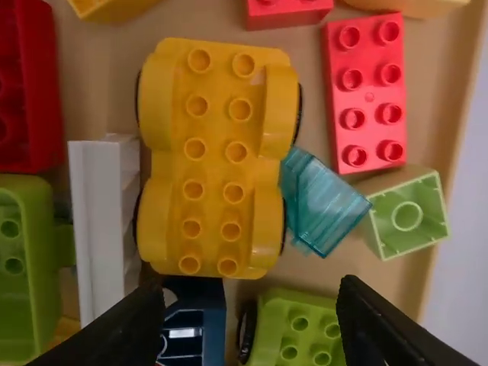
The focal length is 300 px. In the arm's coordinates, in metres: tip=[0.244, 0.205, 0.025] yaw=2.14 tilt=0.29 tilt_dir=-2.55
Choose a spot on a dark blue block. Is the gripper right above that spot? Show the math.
Dark blue block: pixel (192, 321)
Where the gripper would land: (252, 260)
Error right in the image ≈ -0.025 m
Error up in the image ≈ -0.027 m
Image right, in the arm's axes = (cos(yaw), sin(yaw)) = (cos(2.14), sin(2.14)) = (-0.539, 0.842)
Image up, in the arm's axes = (-sin(yaw), cos(yaw)) = (-0.842, -0.539)
Move = error right × image right + error up × image up = -0.025 × (-0.539, 0.842) + (-0.027) × (-0.842, -0.539) = (0.036, -0.006) m
New position = tip + move = (0.244, 0.205) + (0.036, -0.006) = (0.280, 0.199) m
Length of the move = √(0.036² + (-0.006)²) = 0.036 m
Lined up (within 0.02 m)? 0.036 ≥ 0.02, so no
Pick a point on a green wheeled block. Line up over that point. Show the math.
Green wheeled block: pixel (301, 329)
Where the gripper would land: (252, 260)
Error right in the image ≈ 0.022 m
Error up in the image ≈ -0.039 m
Image right, in the arm's axes = (cos(yaw), sin(yaw)) = (cos(2.14), sin(2.14)) = (-0.539, 0.842)
Image up, in the arm's axes = (-sin(yaw), cos(yaw)) = (-0.842, -0.539)
Move = error right × image right + error up × image up = 0.022 × (-0.539, 0.842) + (-0.039) × (-0.842, -0.539) = (0.021, 0.040) m
New position = tip + move = (0.244, 0.205) + (0.021, 0.040) = (0.265, 0.245) m
Length of the move = √(0.021² + 0.040²) = 0.045 m
Lined up to begin with (within 0.02 m)? 0.045 ≥ 0.02, so no
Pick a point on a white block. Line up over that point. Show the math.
White block: pixel (107, 221)
Where the gripper would land: (252, 260)
Error right in the image ≈ -0.051 m
Error up in the image ≈ 0.021 m
Image right, in the arm's axes = (cos(yaw), sin(yaw)) = (cos(2.14), sin(2.14)) = (-0.539, 0.842)
Image up, in the arm's axes = (-sin(yaw), cos(yaw)) = (-0.842, -0.539)
Move = error right × image right + error up × image up = -0.051 × (-0.539, 0.842) + 0.021 × (-0.842, -0.539) = (0.010, -0.054) m
New position = tip + move = (0.244, 0.205) + (0.010, -0.054) = (0.254, 0.151) m
Length of the move = √(0.010² + (-0.054)²) = 0.055 m
Lined up to begin with (within 0.02 m)? 0.055 ≥ 0.02, so no
